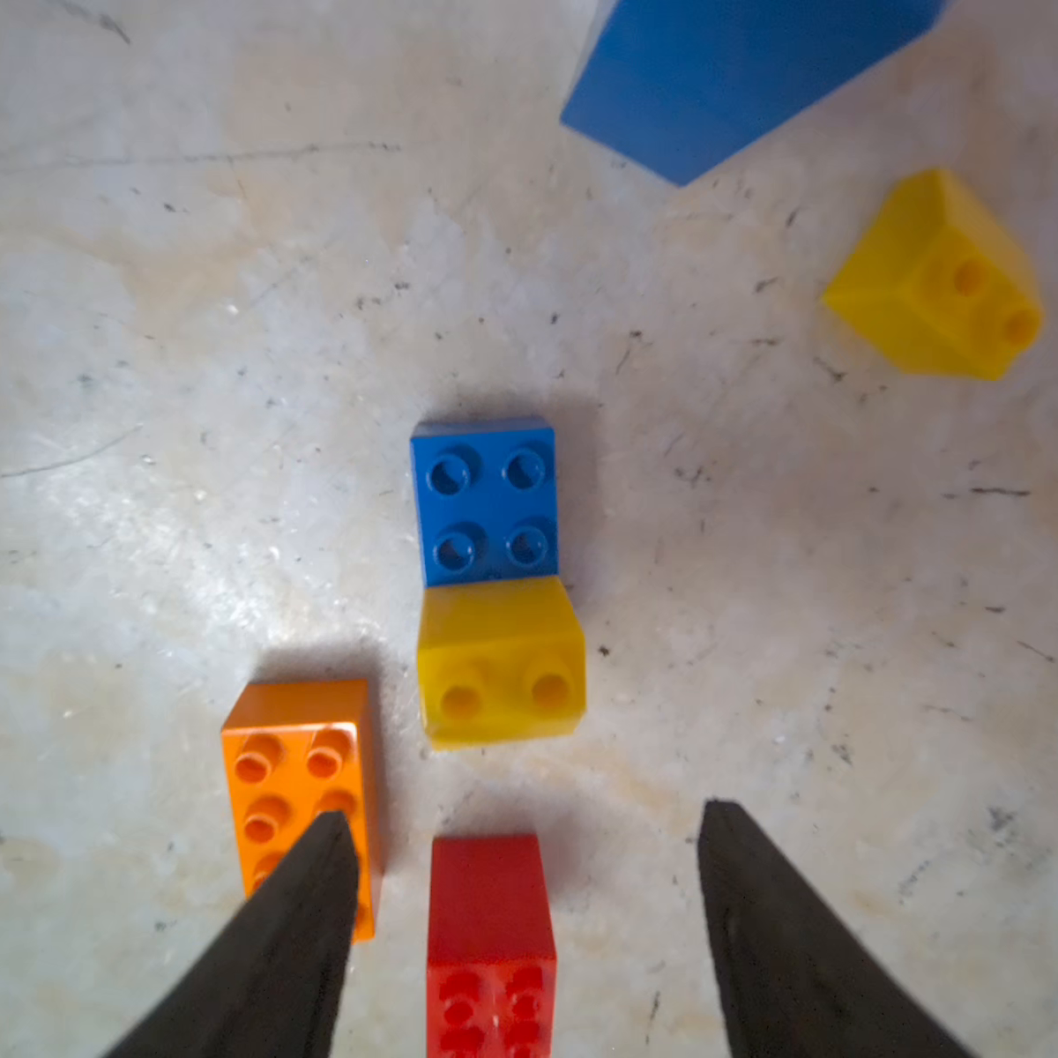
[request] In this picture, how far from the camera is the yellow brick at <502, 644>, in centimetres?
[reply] 11.1 centimetres
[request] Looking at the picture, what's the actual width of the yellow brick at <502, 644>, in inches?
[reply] 1.2 inches
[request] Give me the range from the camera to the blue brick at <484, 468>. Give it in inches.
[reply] 5.1 inches
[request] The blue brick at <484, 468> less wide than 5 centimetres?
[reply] Yes
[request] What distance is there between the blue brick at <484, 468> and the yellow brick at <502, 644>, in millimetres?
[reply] 38 millimetres
